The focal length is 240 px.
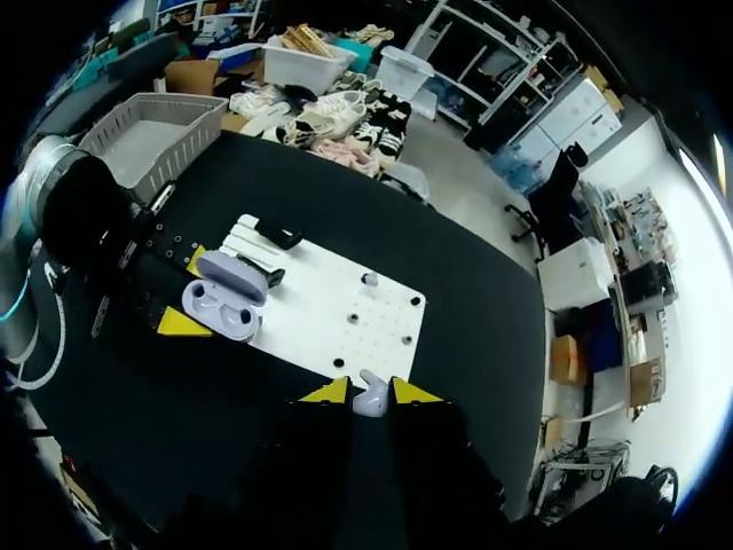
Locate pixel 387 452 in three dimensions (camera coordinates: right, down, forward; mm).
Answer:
(22, 220, 270)

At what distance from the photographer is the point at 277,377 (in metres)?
0.258

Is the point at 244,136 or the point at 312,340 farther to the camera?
the point at 244,136

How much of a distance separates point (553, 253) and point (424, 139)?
1.733 meters

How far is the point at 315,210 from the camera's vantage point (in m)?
0.355

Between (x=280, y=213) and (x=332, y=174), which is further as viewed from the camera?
(x=332, y=174)

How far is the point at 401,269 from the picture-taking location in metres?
0.376

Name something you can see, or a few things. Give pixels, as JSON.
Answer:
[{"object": "small pale earbud", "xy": [367, 400]}]

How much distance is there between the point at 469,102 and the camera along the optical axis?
2093mm

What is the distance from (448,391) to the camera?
0.333m

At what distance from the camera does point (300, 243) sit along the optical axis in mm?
319

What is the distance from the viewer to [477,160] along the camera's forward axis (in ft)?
7.526

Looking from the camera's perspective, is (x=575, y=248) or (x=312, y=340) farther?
(x=575, y=248)

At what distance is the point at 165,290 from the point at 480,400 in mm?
437

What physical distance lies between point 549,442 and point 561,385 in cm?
59.1

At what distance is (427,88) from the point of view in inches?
84.16

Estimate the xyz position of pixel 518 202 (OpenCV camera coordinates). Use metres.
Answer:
(1.730, -1.010, 2.349)

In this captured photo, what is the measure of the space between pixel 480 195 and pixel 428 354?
7.053ft
